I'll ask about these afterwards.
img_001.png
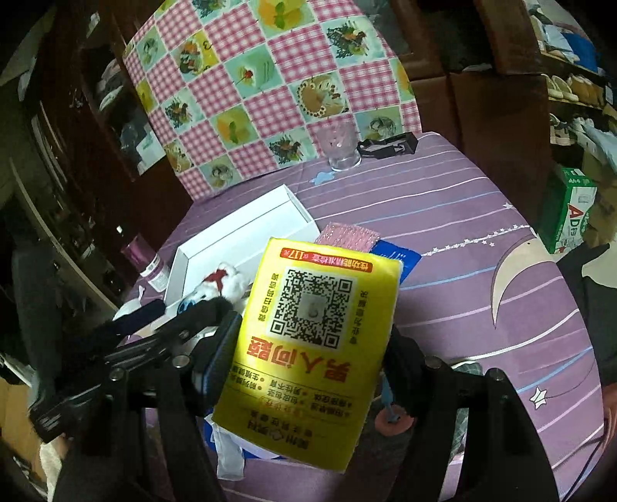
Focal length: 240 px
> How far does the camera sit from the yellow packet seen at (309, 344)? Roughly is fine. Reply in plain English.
Somewhere near 93mm.
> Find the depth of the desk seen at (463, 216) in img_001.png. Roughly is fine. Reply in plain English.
Its depth is about 259mm.
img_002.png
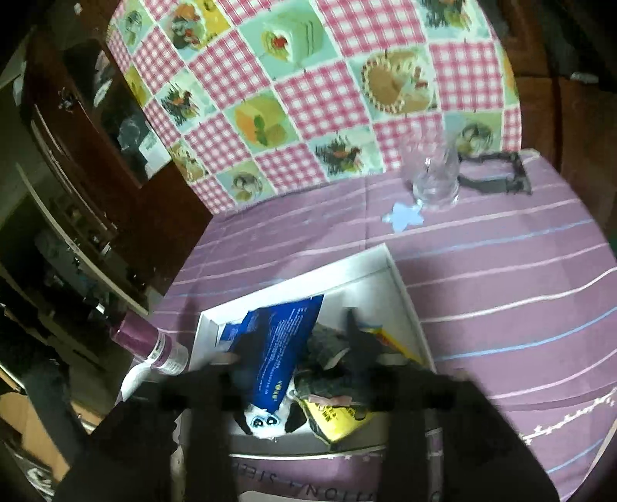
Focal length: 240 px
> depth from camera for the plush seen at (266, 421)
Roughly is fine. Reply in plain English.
169mm.
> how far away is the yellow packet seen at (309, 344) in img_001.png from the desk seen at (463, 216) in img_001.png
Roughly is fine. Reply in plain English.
It comes to 278mm.
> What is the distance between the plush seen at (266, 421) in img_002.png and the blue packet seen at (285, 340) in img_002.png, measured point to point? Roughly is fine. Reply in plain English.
Roughly 83mm.
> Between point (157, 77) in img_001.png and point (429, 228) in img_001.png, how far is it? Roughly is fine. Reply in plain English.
Close to 761mm.
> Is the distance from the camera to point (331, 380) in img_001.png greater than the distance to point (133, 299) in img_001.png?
No
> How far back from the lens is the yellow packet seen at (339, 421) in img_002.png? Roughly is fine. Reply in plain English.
157mm or so.
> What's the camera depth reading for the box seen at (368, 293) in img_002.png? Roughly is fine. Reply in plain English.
I'd estimate 261mm.
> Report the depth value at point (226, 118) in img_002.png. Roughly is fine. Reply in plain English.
385mm.
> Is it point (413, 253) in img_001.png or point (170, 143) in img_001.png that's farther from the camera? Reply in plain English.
Farther: point (170, 143) in img_001.png
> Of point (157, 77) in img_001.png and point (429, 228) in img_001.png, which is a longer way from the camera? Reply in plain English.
Point (157, 77) in img_001.png, it's more distant.
